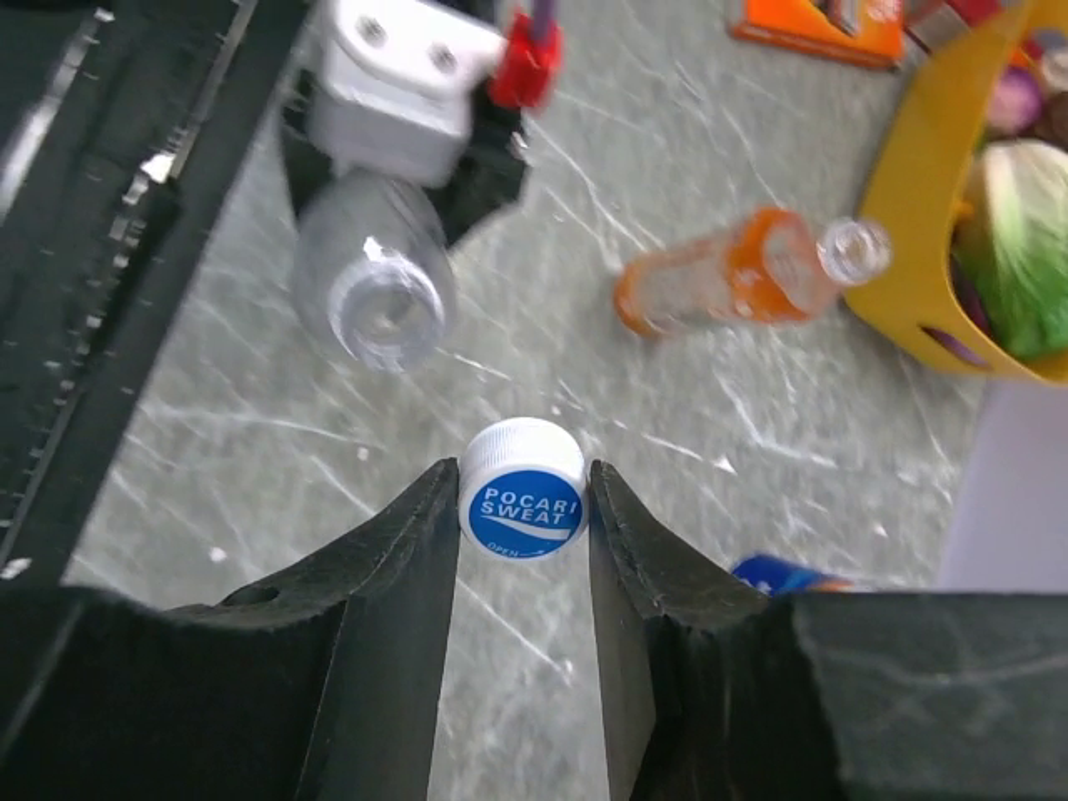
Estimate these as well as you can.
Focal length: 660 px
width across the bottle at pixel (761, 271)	5.5 cm
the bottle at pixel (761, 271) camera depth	34.5 cm
